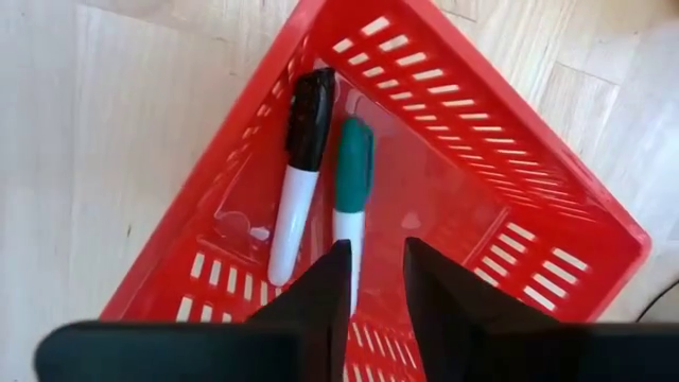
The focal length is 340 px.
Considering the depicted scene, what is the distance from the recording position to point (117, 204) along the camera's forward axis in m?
0.131

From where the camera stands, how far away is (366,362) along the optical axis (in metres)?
0.151

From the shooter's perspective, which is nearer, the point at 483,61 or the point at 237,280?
the point at 483,61

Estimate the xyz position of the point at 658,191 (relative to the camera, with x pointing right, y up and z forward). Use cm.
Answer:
(20.3, 0.0, 21.7)

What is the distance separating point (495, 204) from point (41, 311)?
20.7 cm

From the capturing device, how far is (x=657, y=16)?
0.173 meters

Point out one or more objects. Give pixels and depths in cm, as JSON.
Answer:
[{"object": "green-capped marker", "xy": [349, 202], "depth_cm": 13.9}, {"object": "black-capped marker", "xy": [299, 175], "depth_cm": 12.9}]

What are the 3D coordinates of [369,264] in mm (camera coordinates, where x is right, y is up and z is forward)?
(14, -35, 165)

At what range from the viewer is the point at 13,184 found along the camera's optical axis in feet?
0.391

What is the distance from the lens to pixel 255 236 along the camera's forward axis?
14.4 centimetres

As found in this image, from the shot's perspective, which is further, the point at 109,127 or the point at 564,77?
the point at 564,77

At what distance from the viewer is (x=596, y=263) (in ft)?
0.453

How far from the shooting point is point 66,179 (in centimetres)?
12.3

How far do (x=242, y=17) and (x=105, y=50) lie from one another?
4.7 cm

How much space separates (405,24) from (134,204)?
11.8 centimetres

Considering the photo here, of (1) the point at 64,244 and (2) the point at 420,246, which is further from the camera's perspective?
(1) the point at 64,244

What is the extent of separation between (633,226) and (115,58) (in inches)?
7.59

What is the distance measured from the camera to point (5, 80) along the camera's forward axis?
4.31 inches
